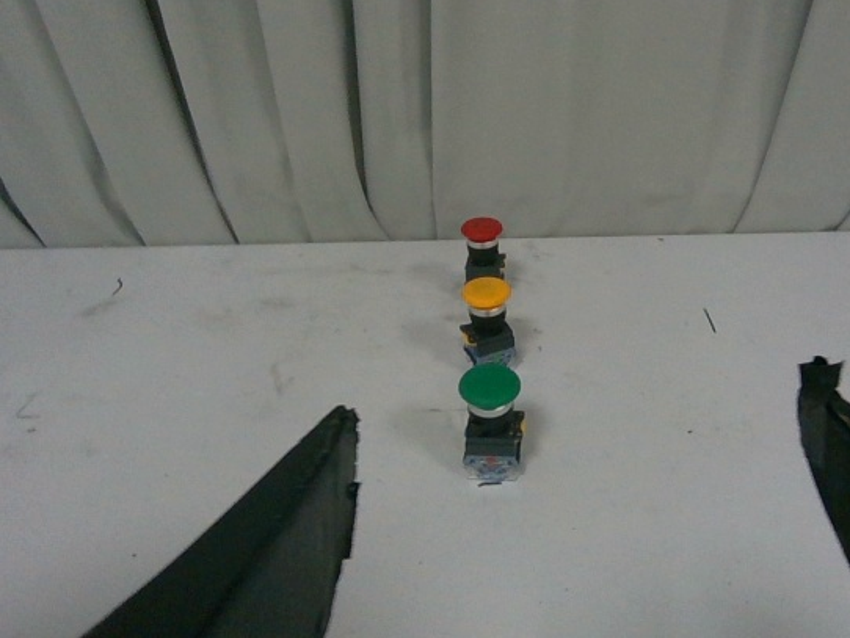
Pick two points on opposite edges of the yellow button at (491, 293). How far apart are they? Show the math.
Actual span ≈ 3.6 cm
Edges: (463, 293), (510, 293)
Span in pixels = 510 − 463 = 47 px
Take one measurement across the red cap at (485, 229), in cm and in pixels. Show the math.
Actual span ≈ 3.7 cm
Edges: (461, 229), (502, 229)
Span in pixels = 502 − 461 = 41 px
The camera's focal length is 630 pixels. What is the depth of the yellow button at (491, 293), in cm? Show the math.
Distance = focal length × actual span / span in pixels = 630 × 3.6 / 47 = 48.3 cm
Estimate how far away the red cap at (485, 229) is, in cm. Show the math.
Distance = focal length × actual span / span in pixels = 630 × 3.7 / 41 = 56.9 cm
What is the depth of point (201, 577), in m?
0.067
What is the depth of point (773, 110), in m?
0.608
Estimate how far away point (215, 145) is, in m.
0.621
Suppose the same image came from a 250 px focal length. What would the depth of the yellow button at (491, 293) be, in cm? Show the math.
Distance = focal length × actual span / span in pixels = 250 × 3.6 / 47 = 19.1 cm
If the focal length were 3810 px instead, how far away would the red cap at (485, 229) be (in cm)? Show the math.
Distance = focal length × actual span / span in pixels = 3810 × 3.7 / 41 = 343.8 cm
